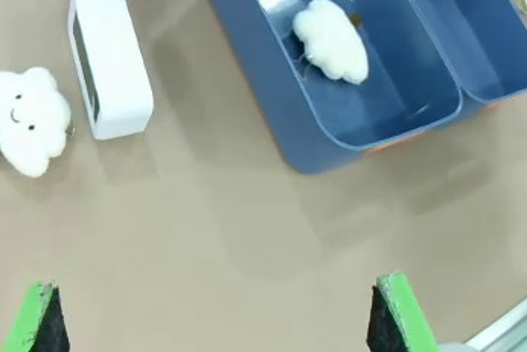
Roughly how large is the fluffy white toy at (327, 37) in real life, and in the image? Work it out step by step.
Physical span ≈ 10.3 cm
Endpoints: (308, 6), (356, 84)
Apparent span = √((356 - 308)² + (84 - 6)²) = 92 px
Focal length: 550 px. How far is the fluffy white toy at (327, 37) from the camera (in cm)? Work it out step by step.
Depth = focal length · physical span / apparent span = 550 · 10.3 / 92 = 61.6 cm
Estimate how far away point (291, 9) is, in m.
0.648
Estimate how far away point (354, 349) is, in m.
0.516
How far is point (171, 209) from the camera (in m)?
0.515
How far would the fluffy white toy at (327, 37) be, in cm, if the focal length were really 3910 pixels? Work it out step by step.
Depth = focal length · physical span / apparent span = 3910 · 10.3 / 92 = 437.8 cm
